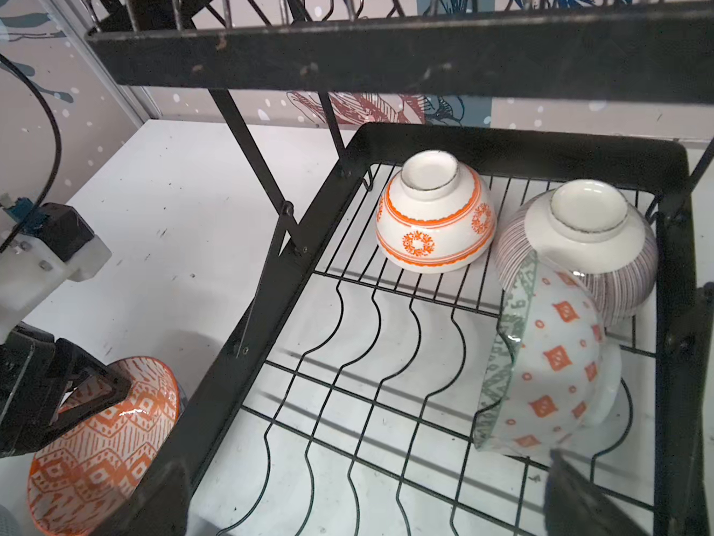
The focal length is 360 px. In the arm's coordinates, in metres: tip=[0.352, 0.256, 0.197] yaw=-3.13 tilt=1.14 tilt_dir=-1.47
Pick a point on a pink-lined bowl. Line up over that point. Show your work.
Pink-lined bowl: at (596, 249)
Going straight down, the gripper lands at: (420, 532)
Offset right in the picture ≈ 0.137 m
Offset up in the picture ≈ 0.136 m
Picture right, in the arm's axes = (cos(yaw), sin(yaw)) = (cos(-3.13), sin(-3.13)) = (-1.000, -0.012)
Picture up, in the arm's axes = (-sin(yaw), cos(yaw)) = (0.012, -1.000)
Move = offset right × picture right + offset up × picture up = 0.137 × (-1.000, -0.012) + 0.136 × (0.012, -1.000) = (-0.135, -0.138) m
Goal = tip + move = (0.352, 0.256) + (-0.135, -0.138) = (0.217, 0.118) m
Distance to move = √((-0.135)² + (-0.138)²) = 0.193 m
Lined up to begin with (within 0.02 m)? 0.193 ≥ 0.02, so no
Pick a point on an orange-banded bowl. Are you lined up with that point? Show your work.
Orange-banded bowl: at (435, 221)
Going straight down, the gripper lands at: (420, 532)
Offset right in the picture ≈ 0.036 m
Offset up in the picture ≈ 0.188 m
Picture right, in the arm's axes = (cos(yaw), sin(yaw)) = (cos(-3.13), sin(-3.13)) = (-1.000, -0.012)
Picture up, in the arm's axes = (-sin(yaw), cos(yaw)) = (0.012, -1.000)
Move = offset right × picture right + offset up × picture up = 0.036 × (-1.000, -0.012) + 0.188 × (0.012, -1.000) = (-0.034, -0.188) m
Goal = tip + move = (0.352, 0.256) + (-0.034, -0.188) = (0.318, 0.068) m
Distance to move = √((-0.034)² + (-0.188)²) = 0.191 m
Lined up (within 0.02 m)? 0.191 ≥ 0.02, so no
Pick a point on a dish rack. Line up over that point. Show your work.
Dish rack: at (681, 265)
Going straight down, the gripper lands at: (420, 532)
Offset right in the picture ≈ 0.185 m
Offset up in the picture ≈ 0.124 m
Picture right, in the arm's axes = (cos(yaw), sin(yaw)) = (cos(-3.13), sin(-3.13)) = (-1.000, -0.012)
Picture up, in the arm's axes = (-sin(yaw), cos(yaw)) = (0.012, -1.000)
Move = offset right × picture right + offset up × picture up = 0.185 × (-1.000, -0.012) + 0.124 × (0.012, -1.000) = (-0.184, -0.126) m
Goal = tip + move = (0.352, 0.256) + (-0.184, -0.126) = (0.168, 0.130) m
Distance to move = √((-0.184)² + (-0.126)²) = 0.223 m
Lined up to begin with (within 0.02 m)? 0.223 ≥ 0.02, so no
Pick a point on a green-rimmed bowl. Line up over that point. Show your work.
Green-rimmed bowl: at (552, 366)
Going straight down, the gripper lands at: (420, 532)
Offset right in the picture ≈ 0.076 m
Offset up in the picture ≈ 0.051 m
Picture right, in the arm's axes = (cos(yaw), sin(yaw)) = (cos(-3.13), sin(-3.13)) = (-1.000, -0.012)
Picture up, in the arm's axes = (-sin(yaw), cos(yaw)) = (0.012, -1.000)
Move = offset right × picture right + offset up × picture up = 0.076 × (-1.000, -0.012) + 0.051 × (0.012, -1.000) = (-0.075, -0.052) m
Goal = tip + move = (0.352, 0.256) + (-0.075, -0.052) = (0.277, 0.204) m
Distance to move = √((-0.075)² + (-0.052)²) = 0.091 m
Lined up to begin with (within 0.02 m)? 0.091 ≥ 0.02, so no
